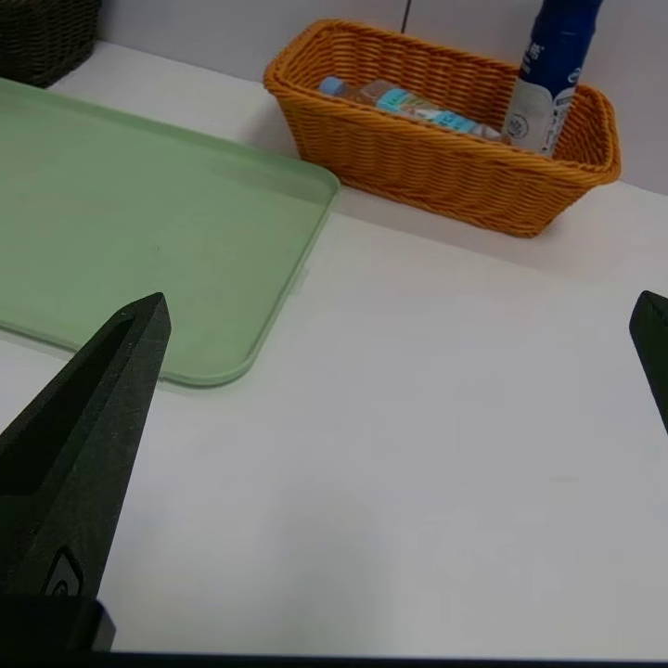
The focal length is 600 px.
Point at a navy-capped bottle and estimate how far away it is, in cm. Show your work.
Pixel: (537, 103)
Edge pixels: (523, 61), (578, 79)
Size in pixels = sqrt((578 - 523)^2 + (79 - 61)^2) = 58 px
Physical size ≈ 4.6 cm
Distance from the camera = focal length * physical size / size in pixels = 600 * 4.6 / 58 = 47.6 cm
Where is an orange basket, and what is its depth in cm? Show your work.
Pixel: (479, 182)
Edge pixels: (265, 77), (614, 180)
Size in pixels = sqrt((614 - 265)^2 + (180 - 77)^2) = 364 px
Physical size ≈ 27.8 cm
Distance from the camera = focal length * physical size / size in pixels = 600 * 27.8 / 364 = 45.8 cm
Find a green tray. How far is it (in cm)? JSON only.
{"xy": [18, 205], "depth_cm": 44.4}
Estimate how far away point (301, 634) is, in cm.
26.6
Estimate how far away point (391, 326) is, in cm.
42.0
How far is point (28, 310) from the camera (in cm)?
37.4
